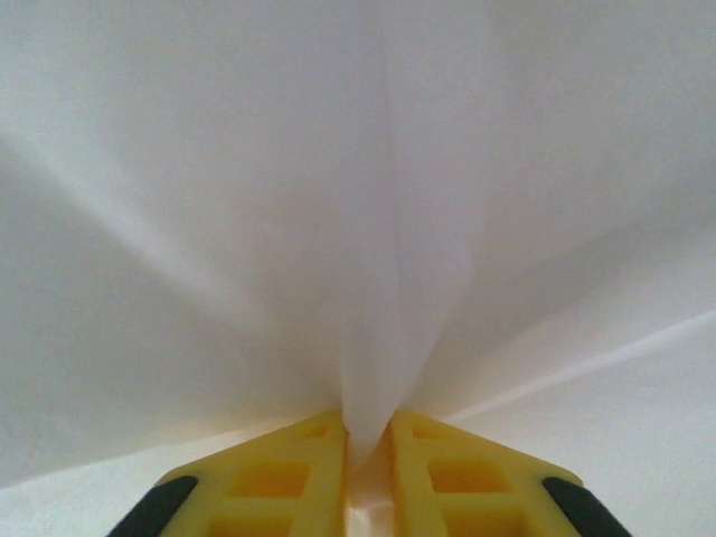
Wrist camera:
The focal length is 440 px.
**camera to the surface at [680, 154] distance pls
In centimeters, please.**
About 7.4cm from the camera.

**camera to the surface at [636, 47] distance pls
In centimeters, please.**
About 6.5cm from the camera.

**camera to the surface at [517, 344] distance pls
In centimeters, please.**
About 8.8cm from the camera.

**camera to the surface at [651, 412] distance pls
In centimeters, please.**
About 10.3cm from the camera.

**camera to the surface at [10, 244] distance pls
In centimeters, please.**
About 7.0cm from the camera.

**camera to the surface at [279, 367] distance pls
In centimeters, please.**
About 8.2cm from the camera.

